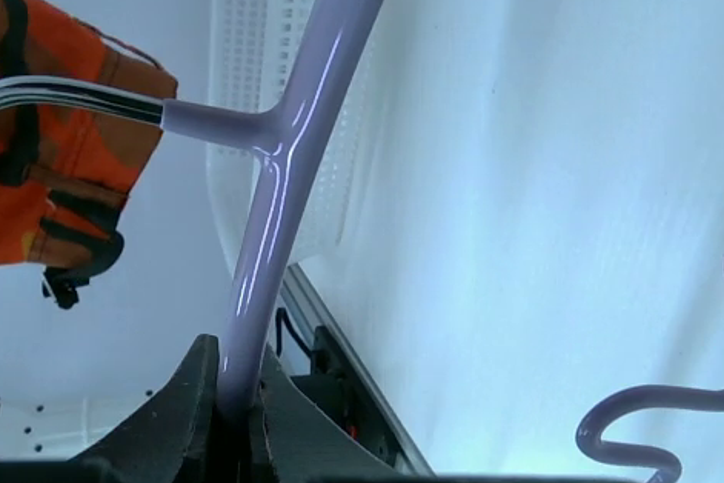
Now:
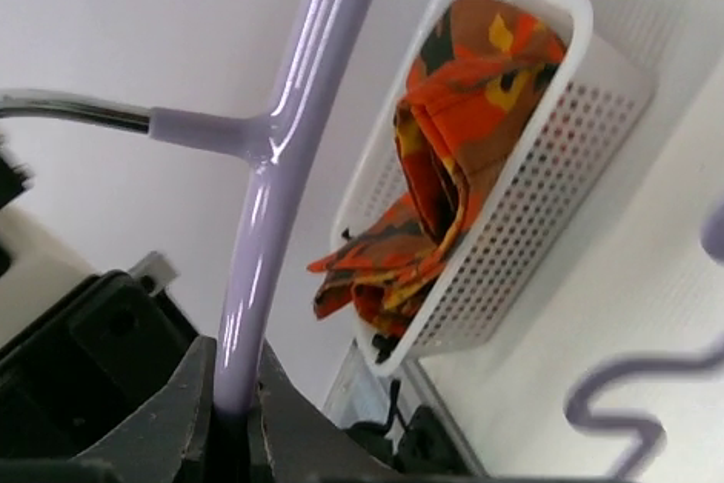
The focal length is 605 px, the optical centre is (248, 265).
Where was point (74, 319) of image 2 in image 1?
moved
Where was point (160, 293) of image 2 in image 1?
moved
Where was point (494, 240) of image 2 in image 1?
hidden
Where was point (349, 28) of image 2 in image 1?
moved
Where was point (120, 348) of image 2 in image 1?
moved
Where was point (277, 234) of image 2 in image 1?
moved
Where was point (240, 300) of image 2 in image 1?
moved
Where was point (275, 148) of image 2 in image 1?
moved
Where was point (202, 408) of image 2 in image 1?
on the gripper
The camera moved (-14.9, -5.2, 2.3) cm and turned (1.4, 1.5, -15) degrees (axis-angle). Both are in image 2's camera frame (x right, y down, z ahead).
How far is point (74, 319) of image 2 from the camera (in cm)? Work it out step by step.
Match in image 1: it moved, so can't triangulate
Estimated depth ≈ 16.9 cm
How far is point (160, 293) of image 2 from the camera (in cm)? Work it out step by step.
Match in image 1: it moved, so can't triangulate
Estimated depth ≈ 18.6 cm
